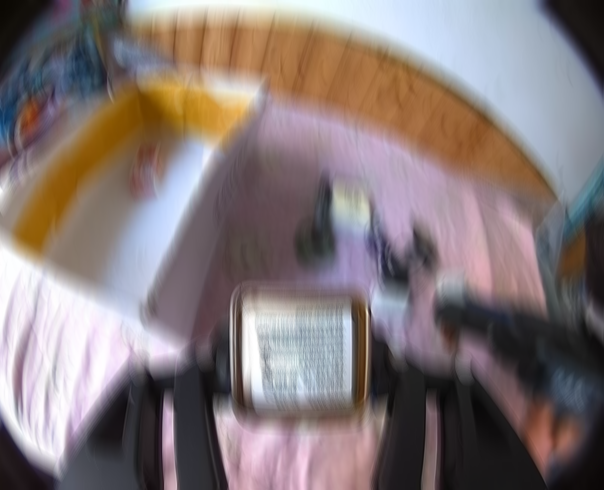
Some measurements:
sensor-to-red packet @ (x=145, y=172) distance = 25.6 cm.
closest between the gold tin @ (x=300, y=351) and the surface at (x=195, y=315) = The gold tin @ (x=300, y=351).
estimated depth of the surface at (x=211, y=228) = 17.7 cm.
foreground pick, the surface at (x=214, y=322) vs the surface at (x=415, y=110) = The surface at (x=214, y=322).
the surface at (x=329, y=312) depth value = 7.5 cm.
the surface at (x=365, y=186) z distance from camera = 37.9 cm.
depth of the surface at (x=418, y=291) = 28.4 cm.
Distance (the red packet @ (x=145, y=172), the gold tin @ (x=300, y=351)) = 31.2 cm.
